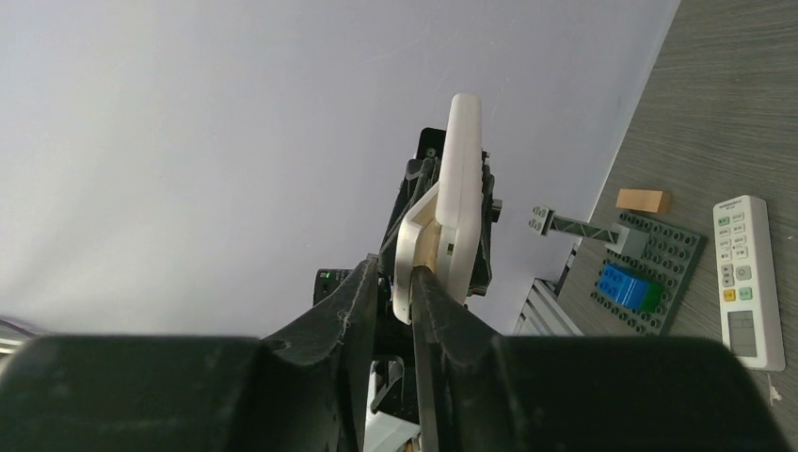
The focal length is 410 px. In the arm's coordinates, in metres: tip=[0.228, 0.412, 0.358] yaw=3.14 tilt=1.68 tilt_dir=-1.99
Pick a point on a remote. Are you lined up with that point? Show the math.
Remote: pixel (746, 275)
Spot straight below the gripper: (401, 275)
Error right in the picture ≈ -0.019 m (as if seen from straight overhead; perspective puts the point's pixel right of the landing spot)
Error up in the picture ≈ 0.162 m
Picture right, in the arm's axes = (cos(yaw), sin(yaw)) = (cos(3.14), sin(3.14)) = (-1.000, 0.002)
Picture up, in the arm's axes = (-sin(yaw), cos(yaw)) = (-0.002, -1.000)
Move = error right * picture right + error up * picture up = -0.019 * (-1.000, 0.002) + 0.162 * (-0.002, -1.000) = (0.019, -0.162) m
Target = tip + move = (0.228, 0.412) + (0.019, -0.162) = (0.247, 0.250) m
Distance to move = sqrt(0.019^2 + (-0.162)^2) = 0.163 m
Lined up (within 0.02 m)? 0.163 >= 0.02, so no
